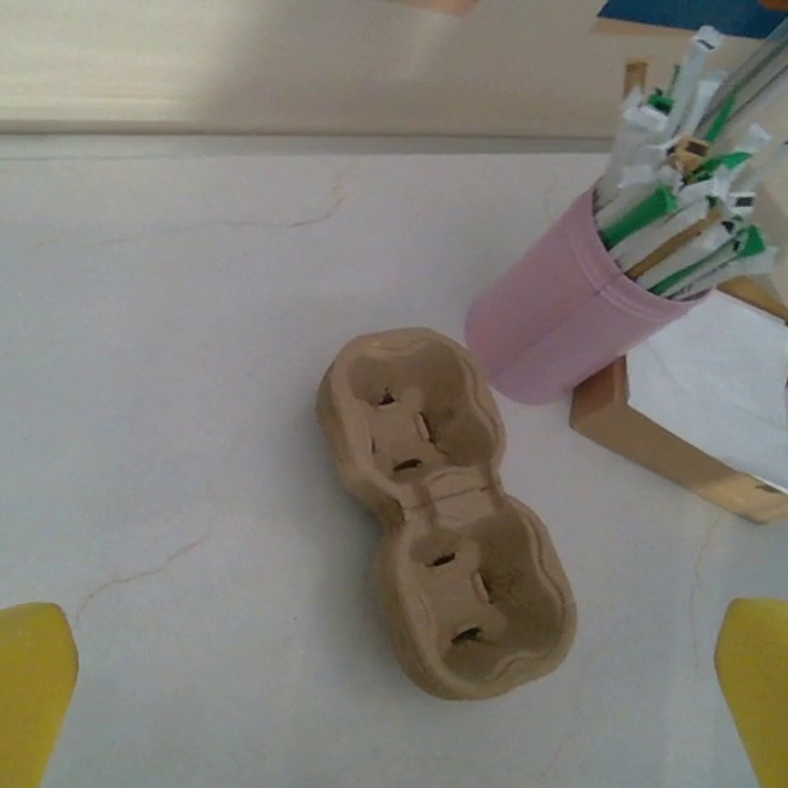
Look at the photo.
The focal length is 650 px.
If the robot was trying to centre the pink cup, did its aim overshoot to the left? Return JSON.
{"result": "yes"}

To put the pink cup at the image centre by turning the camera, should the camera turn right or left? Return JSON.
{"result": "right"}

